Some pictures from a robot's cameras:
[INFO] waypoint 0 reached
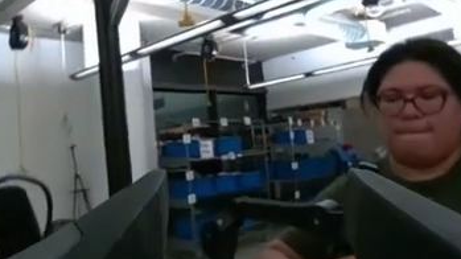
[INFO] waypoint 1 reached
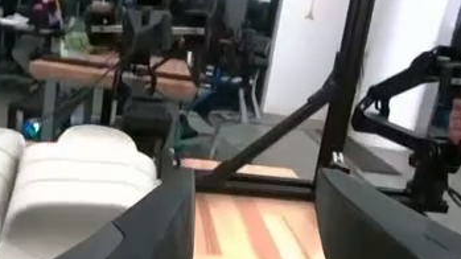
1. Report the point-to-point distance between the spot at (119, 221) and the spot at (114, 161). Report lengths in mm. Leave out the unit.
249
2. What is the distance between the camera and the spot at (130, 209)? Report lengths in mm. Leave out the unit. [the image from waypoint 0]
78
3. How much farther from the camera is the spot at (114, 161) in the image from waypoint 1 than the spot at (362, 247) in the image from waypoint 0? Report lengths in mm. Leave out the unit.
218
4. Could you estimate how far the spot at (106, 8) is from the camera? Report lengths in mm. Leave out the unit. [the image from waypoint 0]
766
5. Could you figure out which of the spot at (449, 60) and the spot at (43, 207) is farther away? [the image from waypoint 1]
spot at (449, 60)
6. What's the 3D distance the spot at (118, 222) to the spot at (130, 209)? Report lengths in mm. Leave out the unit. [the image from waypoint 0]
6
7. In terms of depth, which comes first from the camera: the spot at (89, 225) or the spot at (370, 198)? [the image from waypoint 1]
spot at (370, 198)
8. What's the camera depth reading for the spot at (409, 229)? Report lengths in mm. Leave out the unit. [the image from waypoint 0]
77
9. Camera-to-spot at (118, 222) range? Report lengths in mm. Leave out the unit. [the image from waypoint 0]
73
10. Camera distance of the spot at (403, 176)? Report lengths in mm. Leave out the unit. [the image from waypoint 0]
680
